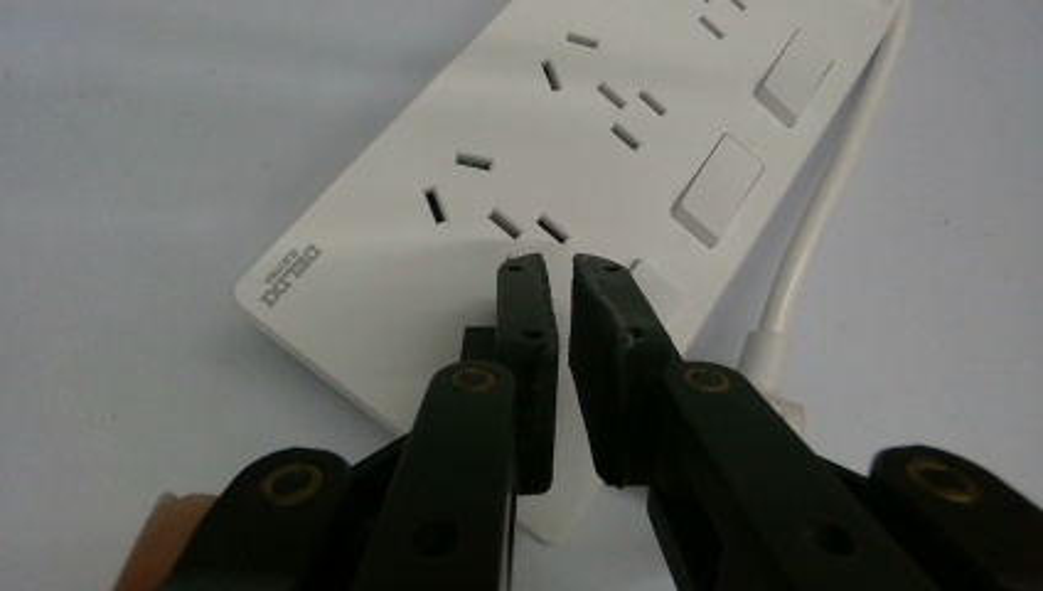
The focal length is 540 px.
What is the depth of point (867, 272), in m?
0.171
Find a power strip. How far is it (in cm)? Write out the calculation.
Pixel: (613, 129)
Opposite edges: (466, 51), (719, 299)
Span in the image = sqrt((719 - 466)^2 + (299 - 51)^2) = 354 px
Actual span ≈ 8.4 cm
Distance from the camera = focal length * actual span / span in the image = 540 * 8.4 / 354 = 12.8 cm
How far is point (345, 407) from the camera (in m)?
0.127
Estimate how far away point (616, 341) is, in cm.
7.7
